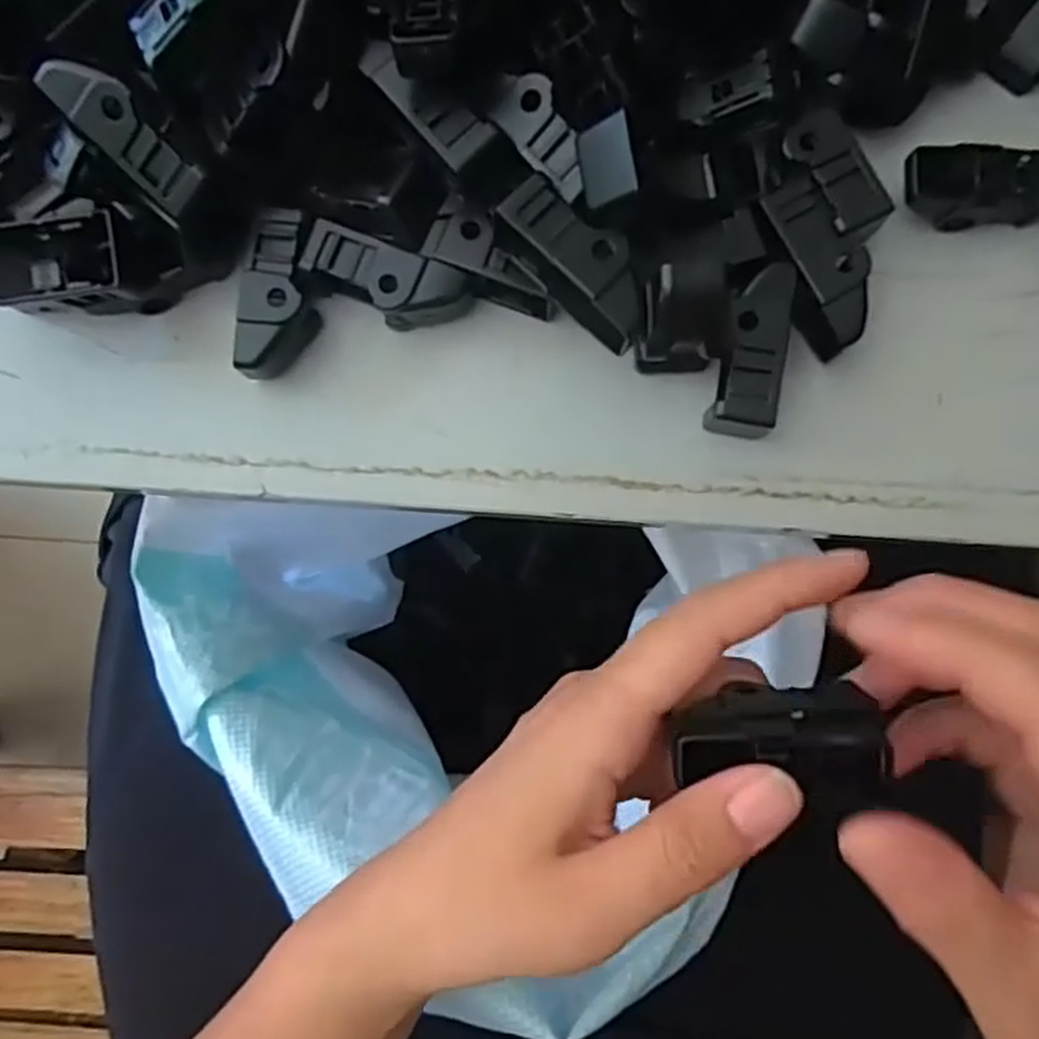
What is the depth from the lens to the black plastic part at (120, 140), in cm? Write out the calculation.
Edges: (47, 60), (188, 202)
Actual span across the line of sight ≈ 5.3 cm
Apparent span = sqrt((188 - 47)^2 + (202 - 60)^2) = 200 px
Focal length ≈ 830 px
Depth = focal length * actual span / apparent span = 830 * 5.3 / 200 = 22.0 cm
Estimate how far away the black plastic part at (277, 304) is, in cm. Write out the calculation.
Edges: (285, 208), (270, 379)
Actual span across the line of sight ≈ 5.2 cm
Apparent span = sqrt((285 - 270)^2 + (379 - 208)^2) = 172 px
Depth = focal length * actual span / apparent span = 830 * 5.2 / 172 = 25.1 cm
